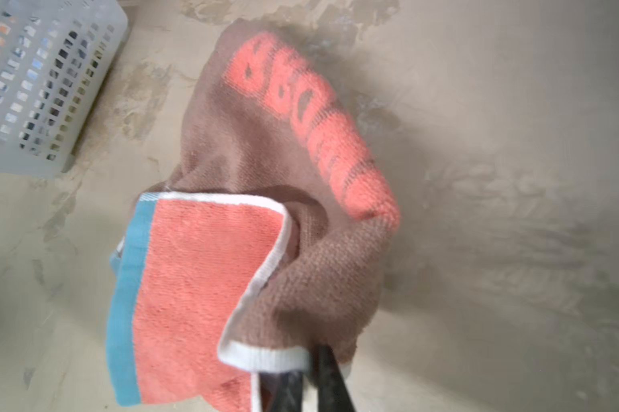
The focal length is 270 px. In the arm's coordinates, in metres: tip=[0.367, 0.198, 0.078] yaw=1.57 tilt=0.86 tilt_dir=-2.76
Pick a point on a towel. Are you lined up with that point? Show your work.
Towel: at (263, 223)
Spot straight below the gripper: (307, 366)
Offset right in the image ≈ -0.032 m
Offset up in the image ≈ 0.056 m
Image right, in the arm's axes = (cos(yaw), sin(yaw)) = (cos(1.57), sin(1.57)) = (0.001, 1.000)
Image up, in the arm's axes = (-sin(yaw), cos(yaw)) = (-1.000, 0.001)
Move = offset right × image right + offset up × image up = -0.032 × (0.001, 1.000) + 0.056 × (-1.000, 0.001) = (-0.056, -0.032) m
New position = tip + move = (0.367, 0.198) + (-0.056, -0.032) = (0.311, 0.166) m
Length of the move = √((-0.056)² + (-0.032)²) = 0.064 m
Lined up (within 0.02 m)? 0.064 ≥ 0.02, so no
